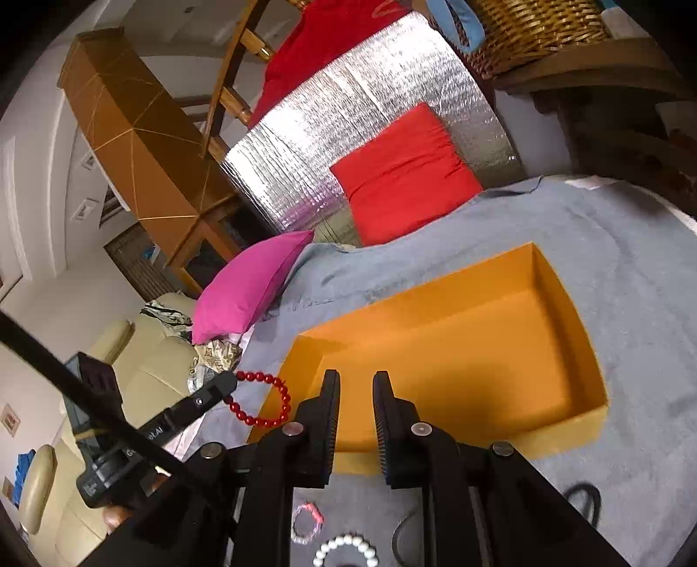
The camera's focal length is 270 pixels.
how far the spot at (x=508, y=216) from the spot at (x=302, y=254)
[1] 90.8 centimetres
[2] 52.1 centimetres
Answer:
[2]
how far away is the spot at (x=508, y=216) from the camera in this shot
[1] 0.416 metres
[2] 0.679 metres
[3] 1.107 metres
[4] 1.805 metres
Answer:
[1]
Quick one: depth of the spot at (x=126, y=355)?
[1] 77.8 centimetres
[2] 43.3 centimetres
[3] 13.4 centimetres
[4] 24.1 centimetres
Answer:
[1]
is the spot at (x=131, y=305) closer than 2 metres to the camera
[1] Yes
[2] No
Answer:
[2]
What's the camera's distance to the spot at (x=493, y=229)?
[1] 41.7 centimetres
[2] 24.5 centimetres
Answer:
[1]
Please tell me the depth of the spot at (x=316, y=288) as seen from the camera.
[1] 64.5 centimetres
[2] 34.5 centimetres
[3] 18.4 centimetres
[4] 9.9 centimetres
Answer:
[1]
